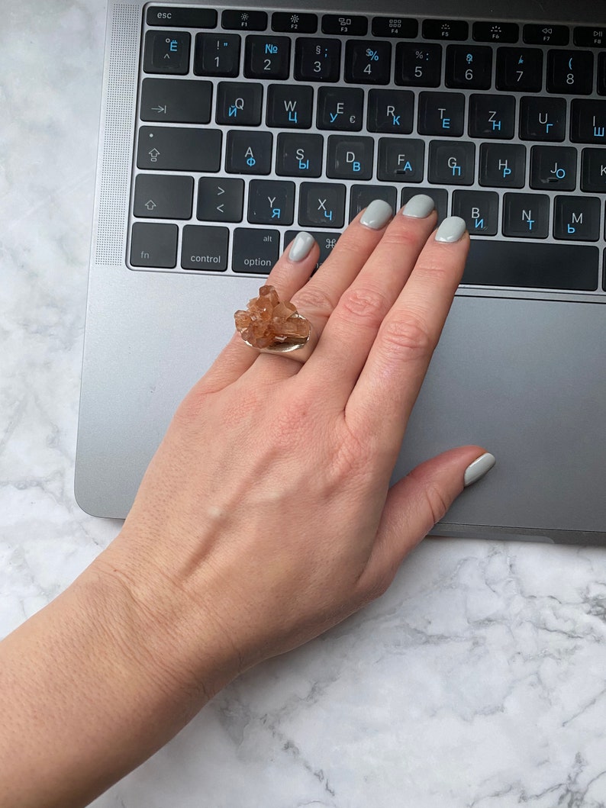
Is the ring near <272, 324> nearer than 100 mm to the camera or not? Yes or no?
no
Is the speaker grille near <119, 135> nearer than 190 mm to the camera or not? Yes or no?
no
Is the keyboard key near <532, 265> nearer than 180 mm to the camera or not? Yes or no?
no
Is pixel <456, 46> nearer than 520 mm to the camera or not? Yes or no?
yes
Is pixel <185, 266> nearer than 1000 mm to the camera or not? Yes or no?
yes
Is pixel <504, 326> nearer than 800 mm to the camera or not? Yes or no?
yes
